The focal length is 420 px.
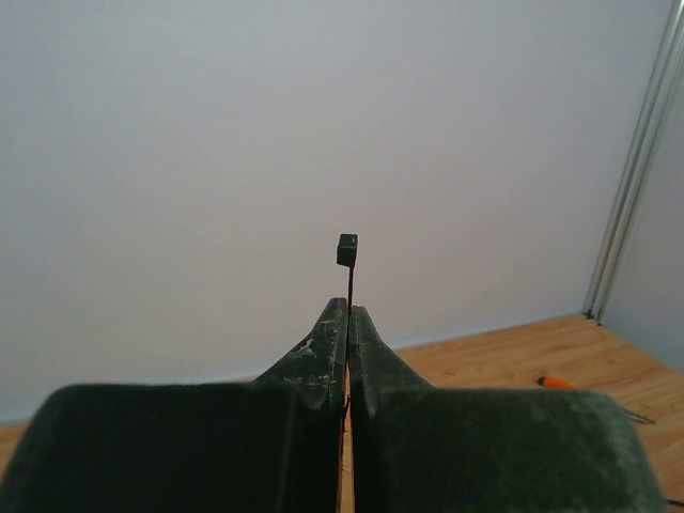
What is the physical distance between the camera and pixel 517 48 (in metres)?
0.650

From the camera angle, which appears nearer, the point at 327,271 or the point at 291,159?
the point at 291,159

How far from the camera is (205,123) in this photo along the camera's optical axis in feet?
1.754

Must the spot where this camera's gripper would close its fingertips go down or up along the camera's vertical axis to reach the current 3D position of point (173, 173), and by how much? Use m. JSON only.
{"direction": "up", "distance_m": 0.132}

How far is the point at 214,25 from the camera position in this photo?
19.52 inches

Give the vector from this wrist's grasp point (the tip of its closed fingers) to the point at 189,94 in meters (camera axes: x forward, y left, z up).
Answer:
(0.366, 0.197, 0.225)

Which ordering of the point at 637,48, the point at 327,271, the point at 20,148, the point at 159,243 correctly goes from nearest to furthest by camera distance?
the point at 20,148 → the point at 159,243 → the point at 327,271 → the point at 637,48

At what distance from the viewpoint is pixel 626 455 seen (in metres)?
0.031

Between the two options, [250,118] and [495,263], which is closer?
[250,118]

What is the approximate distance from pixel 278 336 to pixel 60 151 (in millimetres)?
398

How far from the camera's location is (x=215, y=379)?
68.5 cm

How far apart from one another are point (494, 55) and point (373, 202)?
29.3 centimetres

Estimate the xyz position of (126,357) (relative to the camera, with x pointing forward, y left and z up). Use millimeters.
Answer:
(620, 332, -145)

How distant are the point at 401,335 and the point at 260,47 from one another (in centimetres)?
52.8

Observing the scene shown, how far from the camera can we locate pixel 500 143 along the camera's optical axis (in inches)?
27.76

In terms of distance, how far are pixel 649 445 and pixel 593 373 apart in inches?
6.27

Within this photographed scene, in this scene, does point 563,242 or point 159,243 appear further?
point 563,242

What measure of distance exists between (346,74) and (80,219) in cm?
39.9

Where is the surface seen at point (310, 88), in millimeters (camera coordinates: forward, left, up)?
(562, 51, 233)

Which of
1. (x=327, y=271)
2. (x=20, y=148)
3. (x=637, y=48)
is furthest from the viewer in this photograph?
(x=637, y=48)

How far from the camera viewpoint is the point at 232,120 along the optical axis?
54.4cm

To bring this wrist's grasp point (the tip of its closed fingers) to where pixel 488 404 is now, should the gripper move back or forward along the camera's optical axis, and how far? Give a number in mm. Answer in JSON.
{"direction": "back", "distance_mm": 116}

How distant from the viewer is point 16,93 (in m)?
0.457

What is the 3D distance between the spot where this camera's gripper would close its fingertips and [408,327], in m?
0.653

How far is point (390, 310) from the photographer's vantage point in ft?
2.473

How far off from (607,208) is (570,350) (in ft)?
1.016

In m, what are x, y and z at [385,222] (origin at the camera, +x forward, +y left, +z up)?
(0.684, -0.060, 0.061)
